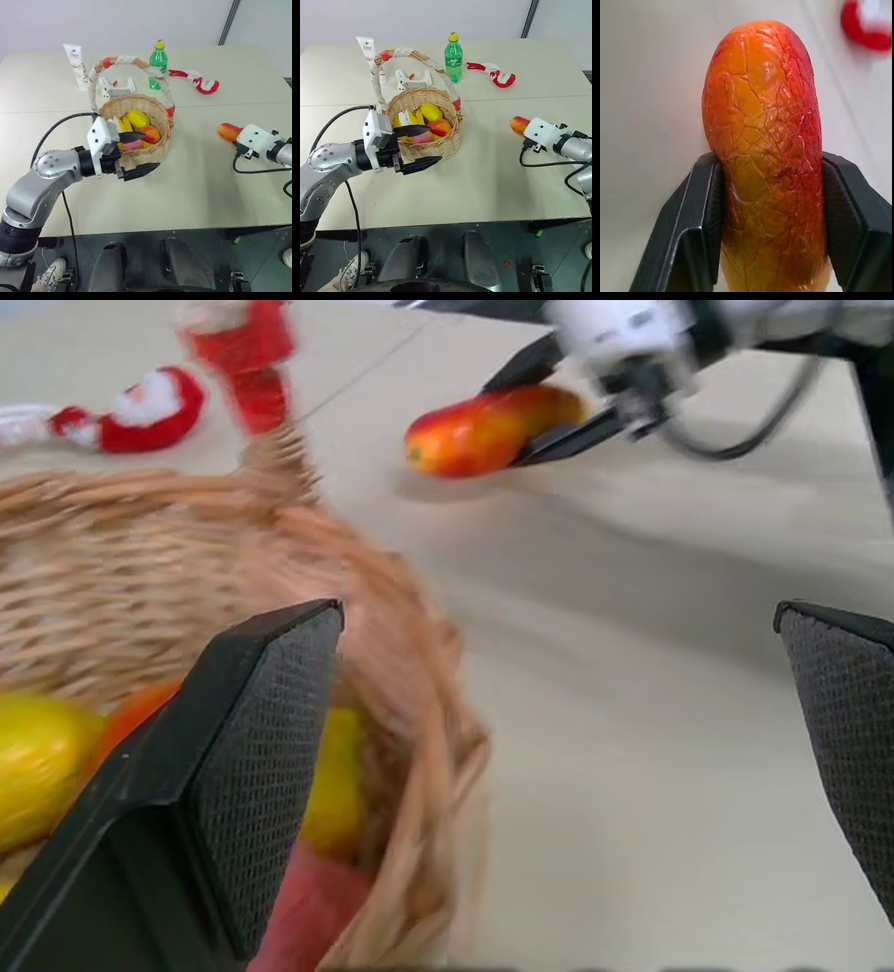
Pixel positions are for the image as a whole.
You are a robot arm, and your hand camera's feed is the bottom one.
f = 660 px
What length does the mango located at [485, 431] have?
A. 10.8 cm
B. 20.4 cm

A.

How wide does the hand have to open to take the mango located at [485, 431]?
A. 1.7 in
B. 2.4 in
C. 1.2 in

A.

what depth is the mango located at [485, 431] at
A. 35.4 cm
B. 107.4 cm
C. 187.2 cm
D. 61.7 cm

A.

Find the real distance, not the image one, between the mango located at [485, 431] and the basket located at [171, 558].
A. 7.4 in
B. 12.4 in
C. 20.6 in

A.

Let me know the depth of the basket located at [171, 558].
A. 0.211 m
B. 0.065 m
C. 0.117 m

A.

